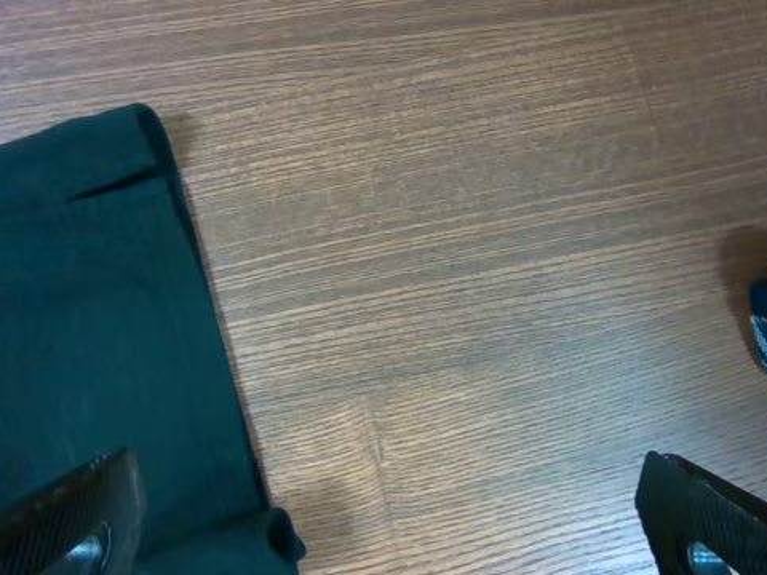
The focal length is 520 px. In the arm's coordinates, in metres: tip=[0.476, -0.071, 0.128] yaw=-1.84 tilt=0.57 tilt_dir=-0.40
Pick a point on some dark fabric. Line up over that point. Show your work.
Dark fabric: at (61, 352)
Spot straight below the gripper: (377, 407)
Error right in the picture ≈ -0.137 m
Error up in the picture ≈ 0.023 m
Picture right, in the arm's axes = (cos(yaw), sin(yaw)) = (cos(-1.84), sin(-1.84)) = (-0.266, -0.964)
Picture up, in the arm's axes = (-sin(yaw), cos(yaw)) = (0.964, -0.266)
Move = error right · picture right + error up · picture up = -0.137 · (-0.266, -0.964) + 0.023 · (0.964, -0.266) = (0.059, 0.126) m
Target = tip + move = (0.476, -0.071) + (0.059, 0.126) = (0.535, 0.055) m
Length of the move = √(0.059² + 0.126²) = 0.139 m
Lined up already (within 0.02 m)? 0.139 ≥ 0.02, so no
